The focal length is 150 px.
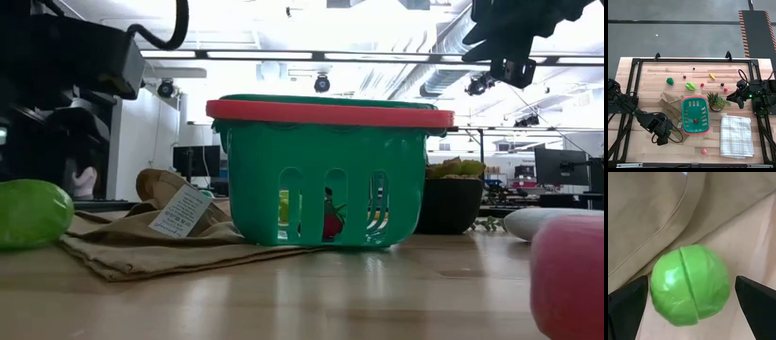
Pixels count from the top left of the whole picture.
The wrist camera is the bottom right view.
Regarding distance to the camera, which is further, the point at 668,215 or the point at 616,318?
the point at 668,215

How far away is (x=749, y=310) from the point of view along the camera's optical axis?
0.092 meters

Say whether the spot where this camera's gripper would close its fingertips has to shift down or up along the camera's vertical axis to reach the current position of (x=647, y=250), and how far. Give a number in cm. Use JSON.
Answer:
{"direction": "up", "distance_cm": 2.4}

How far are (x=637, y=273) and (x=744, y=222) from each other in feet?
0.312

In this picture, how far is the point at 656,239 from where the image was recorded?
11.1 cm

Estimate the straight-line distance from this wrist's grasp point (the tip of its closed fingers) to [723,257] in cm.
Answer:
3.5

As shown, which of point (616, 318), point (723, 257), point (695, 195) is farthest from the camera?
point (723, 257)

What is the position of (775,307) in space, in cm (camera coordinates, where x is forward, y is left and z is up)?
(7.2, -3.8, -2.4)

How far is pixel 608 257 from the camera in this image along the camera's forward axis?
10.6cm

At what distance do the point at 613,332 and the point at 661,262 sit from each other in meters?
0.047

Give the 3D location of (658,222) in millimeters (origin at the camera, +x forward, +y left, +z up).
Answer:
(110, 25, 24)

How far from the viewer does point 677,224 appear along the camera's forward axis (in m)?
0.111

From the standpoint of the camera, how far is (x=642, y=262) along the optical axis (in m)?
0.111

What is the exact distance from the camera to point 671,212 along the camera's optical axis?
0.108 m

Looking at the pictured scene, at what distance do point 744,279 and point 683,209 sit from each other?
0.208 ft

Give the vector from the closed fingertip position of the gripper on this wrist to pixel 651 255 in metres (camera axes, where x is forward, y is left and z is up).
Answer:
(0.002, 0.033, 0.020)

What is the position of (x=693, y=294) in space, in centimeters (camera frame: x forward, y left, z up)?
(8.7, 0.0, -2.2)

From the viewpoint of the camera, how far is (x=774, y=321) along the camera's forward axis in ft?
0.239

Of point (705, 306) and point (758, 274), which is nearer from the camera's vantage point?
point (705, 306)

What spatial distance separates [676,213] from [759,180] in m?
0.072

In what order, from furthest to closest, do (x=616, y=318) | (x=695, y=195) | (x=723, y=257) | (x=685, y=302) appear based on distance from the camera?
(x=723, y=257), (x=695, y=195), (x=685, y=302), (x=616, y=318)

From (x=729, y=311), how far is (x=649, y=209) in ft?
0.352

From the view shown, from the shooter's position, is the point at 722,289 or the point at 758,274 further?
the point at 758,274

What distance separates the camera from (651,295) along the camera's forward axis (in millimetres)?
94

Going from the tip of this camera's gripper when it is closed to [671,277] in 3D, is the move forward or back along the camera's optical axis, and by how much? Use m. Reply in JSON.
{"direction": "back", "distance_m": 0.022}

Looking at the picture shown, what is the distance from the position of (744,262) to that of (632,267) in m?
0.092

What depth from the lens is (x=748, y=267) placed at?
13.3cm
